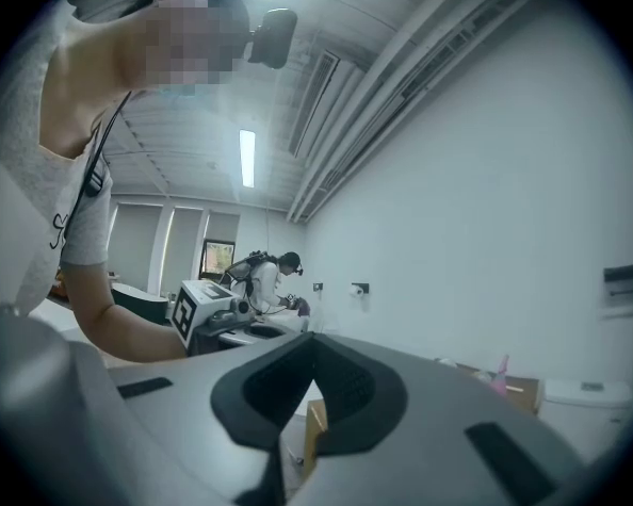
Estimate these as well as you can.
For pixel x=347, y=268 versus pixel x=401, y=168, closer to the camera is pixel x=401, y=168.
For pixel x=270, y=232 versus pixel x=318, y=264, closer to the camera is pixel x=318, y=264.
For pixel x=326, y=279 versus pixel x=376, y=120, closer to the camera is pixel x=376, y=120.
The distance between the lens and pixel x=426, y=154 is 3 ft.
